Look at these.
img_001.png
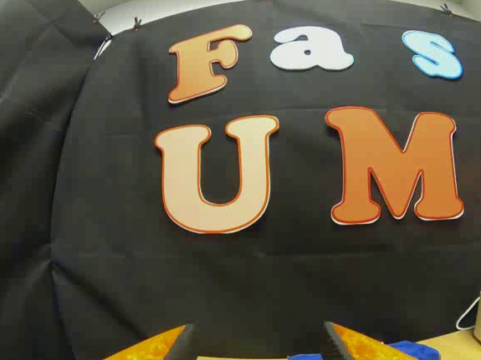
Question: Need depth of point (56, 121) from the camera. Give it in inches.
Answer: 26.9 inches, roughly.

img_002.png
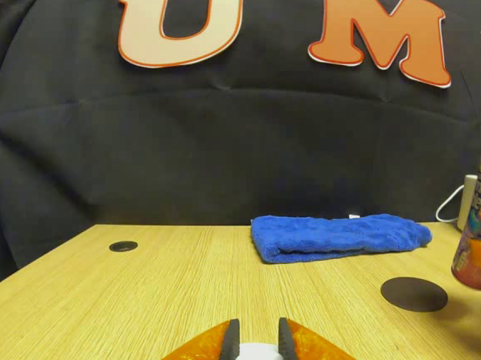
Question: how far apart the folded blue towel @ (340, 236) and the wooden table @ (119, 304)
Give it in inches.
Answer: It's about 14.4 inches.

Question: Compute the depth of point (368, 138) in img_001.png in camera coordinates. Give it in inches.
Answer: About 23.0 inches.

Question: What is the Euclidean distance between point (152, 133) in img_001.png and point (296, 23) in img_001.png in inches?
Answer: About 26.4 inches.

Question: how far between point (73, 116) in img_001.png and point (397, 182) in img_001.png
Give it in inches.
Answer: I'd say 38.2 inches.

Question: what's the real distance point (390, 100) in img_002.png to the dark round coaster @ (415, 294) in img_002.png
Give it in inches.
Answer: Best guess: 17.8 inches.

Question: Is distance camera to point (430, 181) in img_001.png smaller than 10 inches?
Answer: No.

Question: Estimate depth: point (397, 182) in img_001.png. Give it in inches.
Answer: It's about 21.6 inches away.

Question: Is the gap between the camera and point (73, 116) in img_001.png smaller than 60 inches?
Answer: Yes.

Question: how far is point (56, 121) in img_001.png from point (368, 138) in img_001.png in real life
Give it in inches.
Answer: About 35.0 inches.

